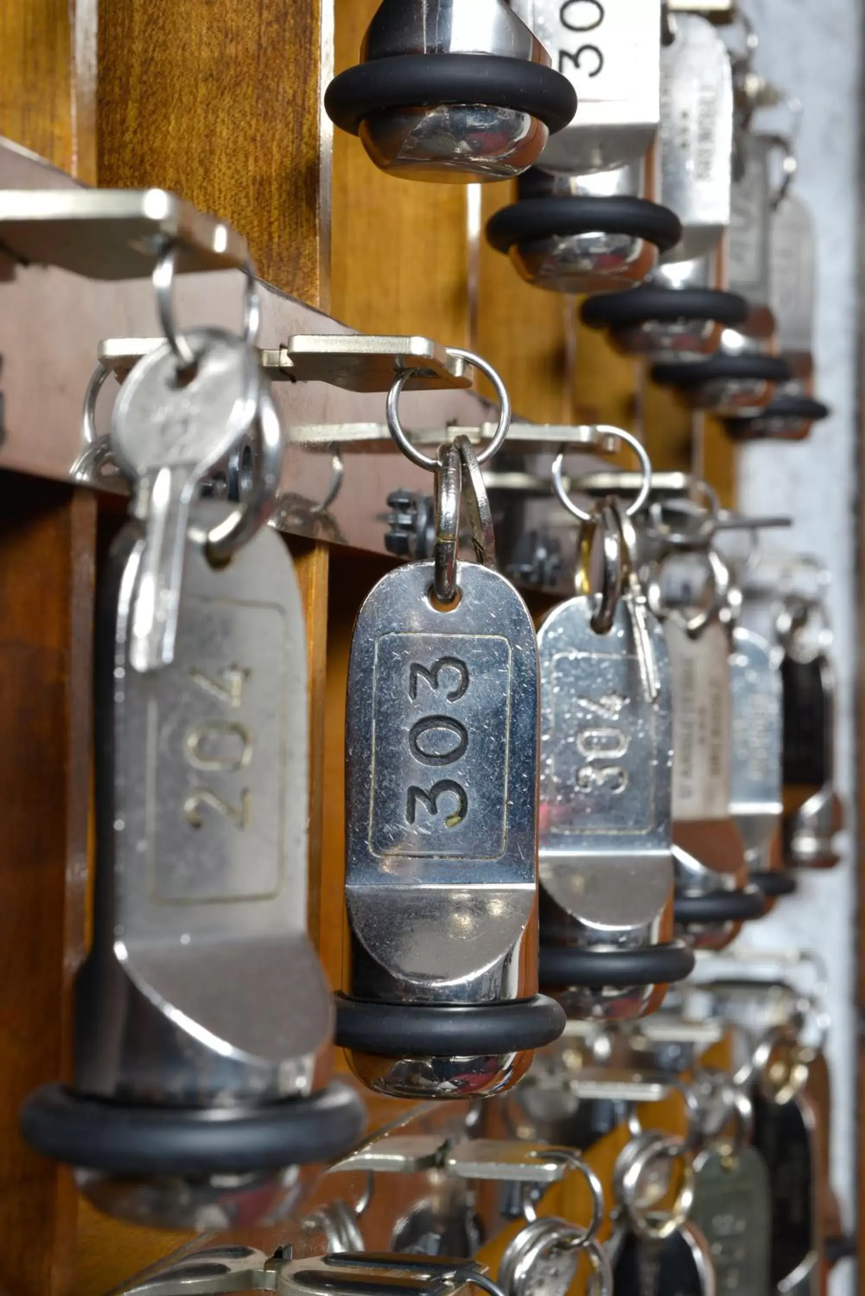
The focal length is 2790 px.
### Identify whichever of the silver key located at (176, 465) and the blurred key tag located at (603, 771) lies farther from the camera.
the blurred key tag

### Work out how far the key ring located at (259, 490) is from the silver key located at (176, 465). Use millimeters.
approximately 12 mm

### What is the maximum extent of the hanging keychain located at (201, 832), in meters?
approximately 0.132 m

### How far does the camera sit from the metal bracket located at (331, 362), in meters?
approximately 0.500 m

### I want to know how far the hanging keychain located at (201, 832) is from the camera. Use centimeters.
approximately 37.8 cm

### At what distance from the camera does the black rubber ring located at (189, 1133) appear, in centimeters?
approximately 37.0 cm

